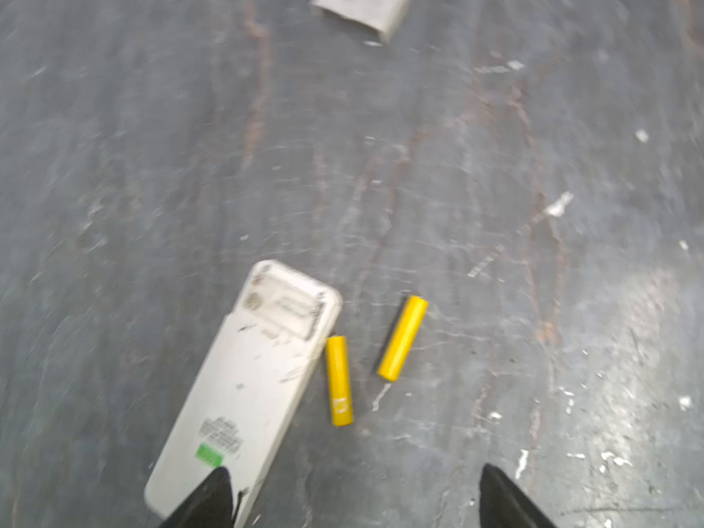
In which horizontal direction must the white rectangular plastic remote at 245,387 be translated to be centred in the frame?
right

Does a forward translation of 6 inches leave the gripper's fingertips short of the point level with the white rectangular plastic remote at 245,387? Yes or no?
no

